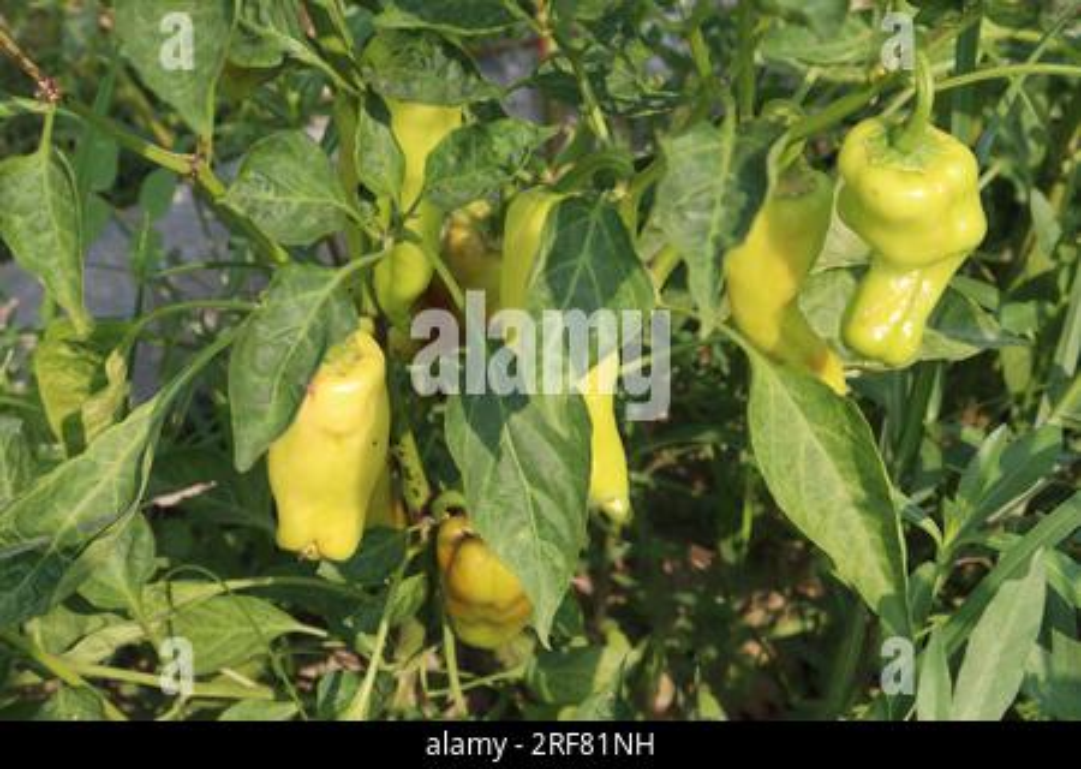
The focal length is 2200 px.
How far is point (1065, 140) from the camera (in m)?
1.20
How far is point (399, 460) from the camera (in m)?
0.98
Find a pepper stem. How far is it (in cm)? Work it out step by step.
Position in the image: (921, 106)
Opposite edges: (909, 150), (926, 54)
Size in pixels = √((926 - 909)² + (150 - 54)²) = 97 px
Physical size ≈ 3.4 cm
Depth = focal length × physical size / size in pixels = 2200 × 3.4 / 97 = 77.1 cm
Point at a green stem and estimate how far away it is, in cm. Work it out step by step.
Position in the image: (157, 683)
Opposite edges: (70, 666), (272, 698)
Size in pixels = √((272 - 70)² + (698 - 666)²) = 205 px
Physical size ≈ 9.6 cm
Depth = focal length × physical size / size in pixels = 2200 × 9.6 / 205 = 103.0 cm
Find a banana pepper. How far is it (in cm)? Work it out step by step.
Position in the image: (906, 231)
Opposite edges: (890, 364), (928, 126)
Size in pixels = √((928 - 890)² + (364 - 126)²) = 241 px
Physical size ≈ 8.6 cm
Depth = focal length × physical size / size in pixels = 2200 × 8.6 / 241 = 78.5 cm
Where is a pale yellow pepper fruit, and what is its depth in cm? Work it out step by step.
Position in the image: (423, 217)
Opposite edges: (399, 323), (426, 104)
Size in pixels = √((426 - 399)² + (323 - 104)²) = 221 px
Physical size ≈ 8.9 cm
Depth = focal length × physical size / size in pixels = 2200 × 8.9 / 221 = 88.6 cm
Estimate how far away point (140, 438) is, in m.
0.85
